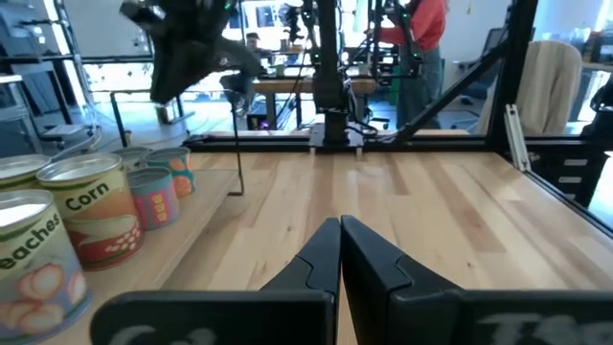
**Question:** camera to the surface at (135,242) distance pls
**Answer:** roughly 327 mm

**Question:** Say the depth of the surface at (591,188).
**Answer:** roughly 696 mm

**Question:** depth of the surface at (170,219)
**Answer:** roughly 381 mm

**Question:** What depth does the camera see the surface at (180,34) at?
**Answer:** roughly 345 mm

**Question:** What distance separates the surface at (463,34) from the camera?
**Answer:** roughly 3623 mm

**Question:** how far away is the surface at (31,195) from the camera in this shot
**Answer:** roughly 238 mm

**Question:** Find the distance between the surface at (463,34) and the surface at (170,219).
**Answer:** roughly 4171 mm

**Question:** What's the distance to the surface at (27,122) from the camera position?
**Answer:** roughly 2802 mm

